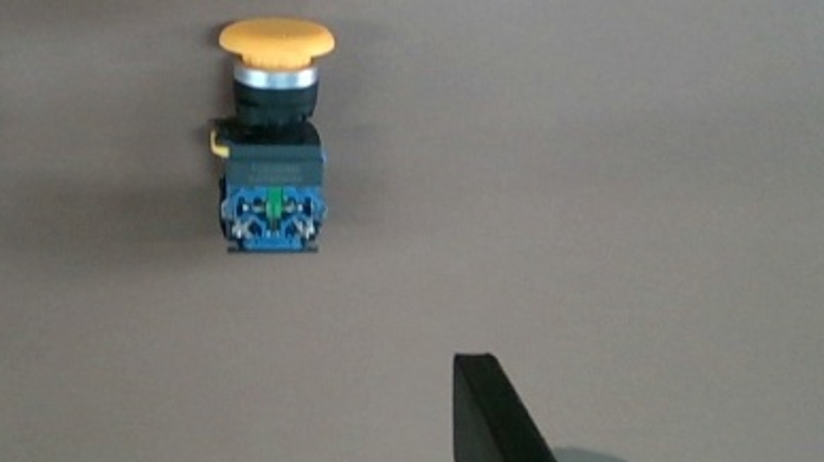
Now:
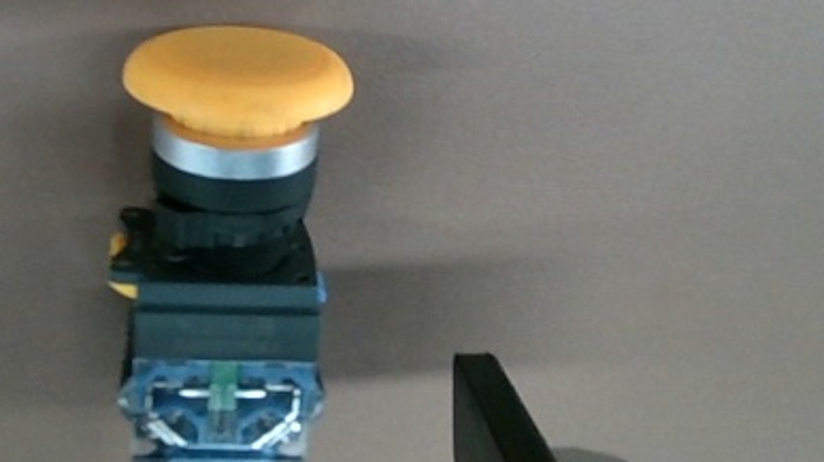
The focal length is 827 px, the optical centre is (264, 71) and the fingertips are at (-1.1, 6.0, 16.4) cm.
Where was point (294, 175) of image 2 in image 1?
[307, 88]
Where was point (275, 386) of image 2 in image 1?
[301, 202]
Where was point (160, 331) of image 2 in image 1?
[241, 171]
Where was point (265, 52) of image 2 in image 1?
[289, 26]
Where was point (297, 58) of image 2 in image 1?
[306, 28]
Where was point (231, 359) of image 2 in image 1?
[278, 186]
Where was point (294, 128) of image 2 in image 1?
[307, 62]
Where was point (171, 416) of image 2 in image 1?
[247, 221]
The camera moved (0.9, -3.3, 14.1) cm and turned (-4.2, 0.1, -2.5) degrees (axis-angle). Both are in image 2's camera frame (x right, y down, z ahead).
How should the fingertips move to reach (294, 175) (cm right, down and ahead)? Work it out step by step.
Match in image 1: (307, 88)
Lens distortion: small
Without the rotation = (307, 88) rotated by (4.2, -0.1, 2.5) degrees = (306, 29)
Parallax in y = 29 - 175 = -146 px
Pixels from centre = 29 - 71 = -42 px
Depth = (focal length * move down - pixels from centre * move ahead) / parallax = (827 * (-3.3) - (-42) * 14.1) / (-146) = (-2729.1 - (-592.2)) / (-146) = -2136.9 / (-146) = 14.6 cm
Right of the camera = (x - centre x) * depth / focal length = (294 - 264) * 14.6 / 827 = 0.5 cm
Down from the camera = (y - centre y) * depth / focal length = (175 - 71) * 14.6 / 827 = 1.8 cm
Offset = (right, down, depth) - fingertips = (0.5, 1.8, 14.6) - (-1.1, 6.0, 16.4) = (1.6, -4.2, -1.8) cm
Is that point where the fingertips would close? no
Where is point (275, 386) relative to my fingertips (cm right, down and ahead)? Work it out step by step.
Match in image 1: (301, 202)
Lens distortion: small
Without the rotation = (301, 202) rotated by (4.2, -0.1, 2.5) degrees = (295, 142)
Parallax in y = 142 - 386 = -244 px
Pixels from centre = 142 - 71 = 71 px
Depth = (focal length * move down - pixels from centre * move ahead) / parallax = (827 * (-3.3) - 71 * 14.1) / (-244) = (-2729.1 - 1001.1) / (-244) = -3730.2 / (-244) = 15.3 cm
Right of the camera = (x - centre x) * depth / focal length = (275 - 264) * 15.3 / 827 = 0.2 cm
Down from the camera = (y - centre y) * depth / focal length = (386 - 71) * 15.3 / 827 = 5.8 cm
Offset = (right, down, depth) - fingertips = (0.2, 5.8, 15.3) - (-1.1, 6.0, 16.4) = (1.3, -0.2, -1.1) cm
Is that point where the fingertips would close? yes
